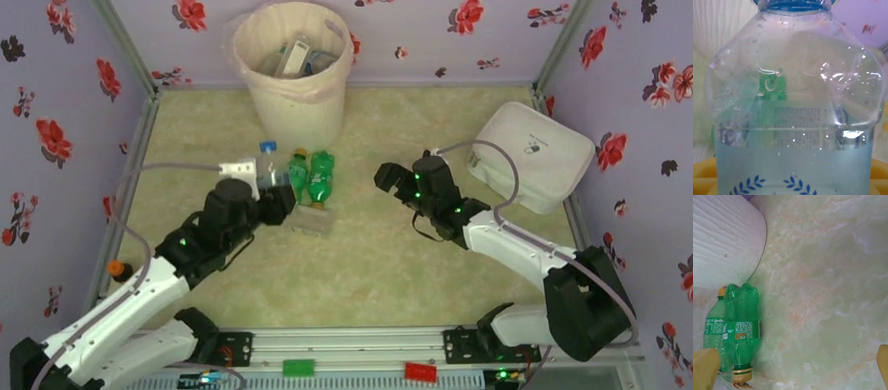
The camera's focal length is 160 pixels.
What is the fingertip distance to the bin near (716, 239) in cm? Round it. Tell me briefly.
Measured from the fingertips, the bin near (716, 239) is 24 cm away.

